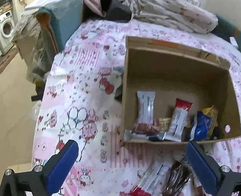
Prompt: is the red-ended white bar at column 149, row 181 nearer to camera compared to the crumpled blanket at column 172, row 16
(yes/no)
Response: Yes.

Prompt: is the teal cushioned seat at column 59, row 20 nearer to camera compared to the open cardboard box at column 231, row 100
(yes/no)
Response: No.

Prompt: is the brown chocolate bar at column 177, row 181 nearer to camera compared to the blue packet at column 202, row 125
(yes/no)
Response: Yes.

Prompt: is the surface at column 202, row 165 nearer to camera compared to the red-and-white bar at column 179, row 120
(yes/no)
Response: Yes.

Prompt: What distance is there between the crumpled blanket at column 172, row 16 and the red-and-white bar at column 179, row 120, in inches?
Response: 35.1 inches.

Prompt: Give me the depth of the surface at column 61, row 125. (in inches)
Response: 11.3 inches.

